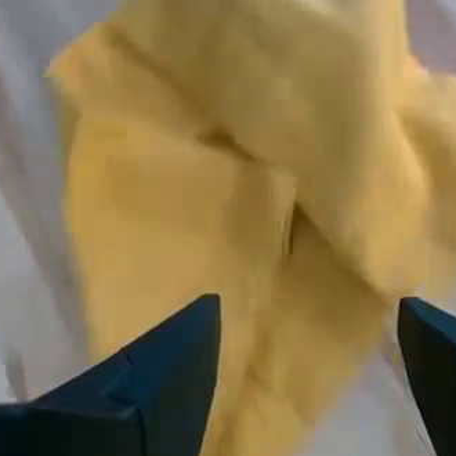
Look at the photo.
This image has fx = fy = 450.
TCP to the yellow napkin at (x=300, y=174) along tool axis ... 10.5 centimeters
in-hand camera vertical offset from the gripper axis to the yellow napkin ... up by 1.2 centimeters
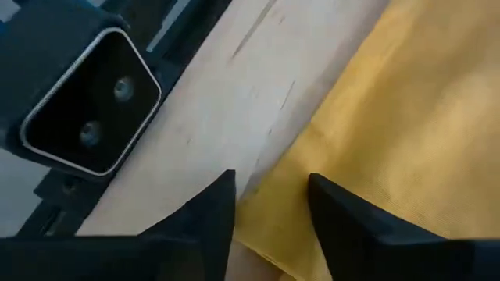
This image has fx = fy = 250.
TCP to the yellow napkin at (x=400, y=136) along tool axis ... 0.6 centimeters
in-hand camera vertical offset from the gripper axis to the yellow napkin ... up by 2.0 centimeters
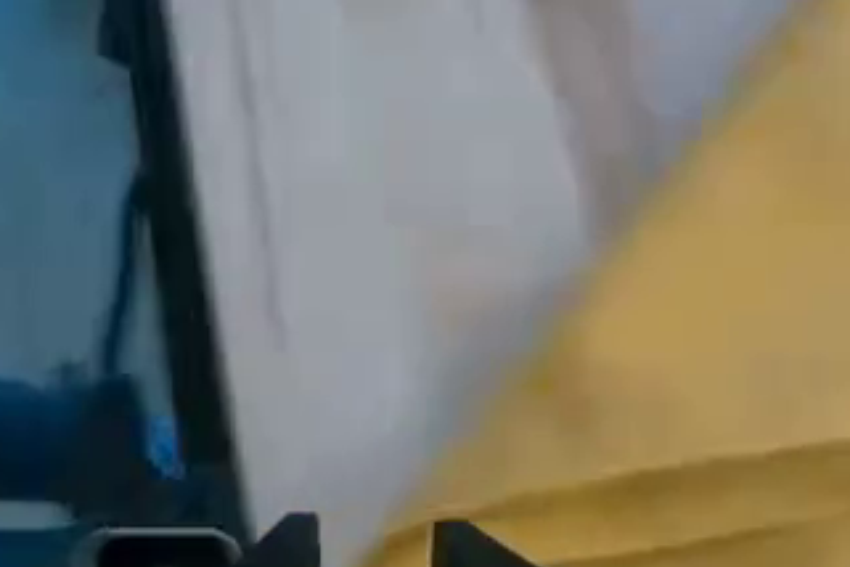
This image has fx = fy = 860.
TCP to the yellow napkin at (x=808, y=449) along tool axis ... 3.3 centimeters
